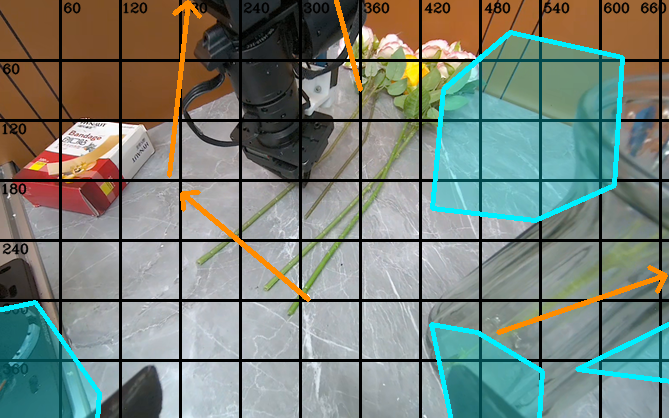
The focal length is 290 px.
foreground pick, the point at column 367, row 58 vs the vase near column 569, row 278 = the vase near column 569, row 278
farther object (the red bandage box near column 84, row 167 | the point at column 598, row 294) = the red bandage box near column 84, row 167
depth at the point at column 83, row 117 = 44.2 cm
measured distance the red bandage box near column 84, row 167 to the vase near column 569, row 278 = 47.8 cm
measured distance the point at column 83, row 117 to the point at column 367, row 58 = 52.3 cm
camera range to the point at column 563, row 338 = 16.4 cm
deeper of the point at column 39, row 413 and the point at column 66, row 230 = the point at column 66, row 230
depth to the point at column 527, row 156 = 46.6 cm
